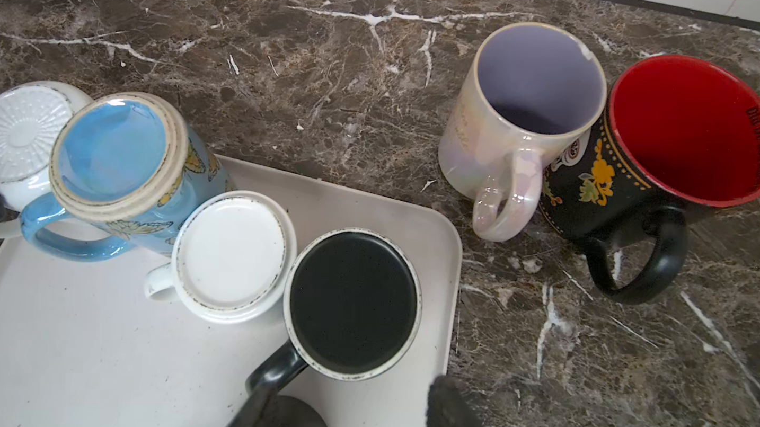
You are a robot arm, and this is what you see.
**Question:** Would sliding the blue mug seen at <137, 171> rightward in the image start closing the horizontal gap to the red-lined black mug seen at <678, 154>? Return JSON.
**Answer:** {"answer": "yes"}

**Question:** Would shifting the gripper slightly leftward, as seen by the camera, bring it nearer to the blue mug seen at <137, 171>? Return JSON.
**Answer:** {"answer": "yes"}

